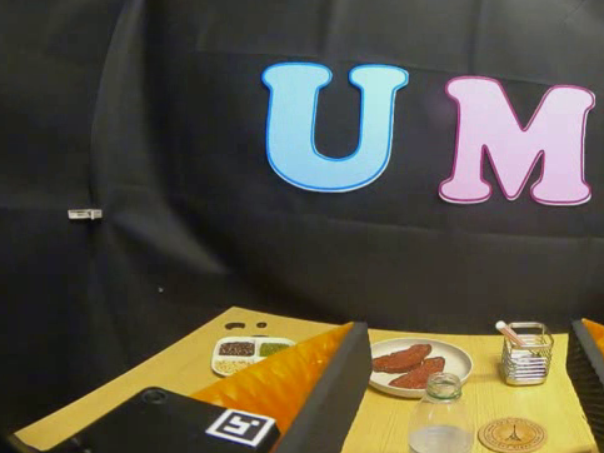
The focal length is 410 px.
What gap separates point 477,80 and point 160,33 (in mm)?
822

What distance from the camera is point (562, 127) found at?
71.1 cm

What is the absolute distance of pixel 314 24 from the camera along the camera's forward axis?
826 mm

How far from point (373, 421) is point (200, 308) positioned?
59.8cm

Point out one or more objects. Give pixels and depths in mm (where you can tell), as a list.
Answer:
- round cork coaster [514,436]: 426 mm
- bottle [440,437]: 323 mm
- white plate [420,366]: 664 mm
- wire holder [527,354]

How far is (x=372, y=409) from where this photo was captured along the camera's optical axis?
55.2 cm

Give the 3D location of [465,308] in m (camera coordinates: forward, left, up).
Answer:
(0.826, -0.338, -0.213)

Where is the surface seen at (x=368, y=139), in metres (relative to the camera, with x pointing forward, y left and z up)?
(0.822, -0.133, 0.204)

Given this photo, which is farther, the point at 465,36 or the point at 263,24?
the point at 263,24

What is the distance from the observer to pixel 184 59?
36.25 inches

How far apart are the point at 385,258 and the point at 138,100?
0.757 metres

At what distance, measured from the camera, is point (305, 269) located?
2.970 feet

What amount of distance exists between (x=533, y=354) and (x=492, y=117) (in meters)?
0.550

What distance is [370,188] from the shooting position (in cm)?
83.7

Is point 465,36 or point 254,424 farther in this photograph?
point 465,36

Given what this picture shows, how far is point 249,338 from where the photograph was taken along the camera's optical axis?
31.28 inches

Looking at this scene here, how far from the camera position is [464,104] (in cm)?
76.1

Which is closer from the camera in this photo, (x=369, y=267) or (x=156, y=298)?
(x=369, y=267)
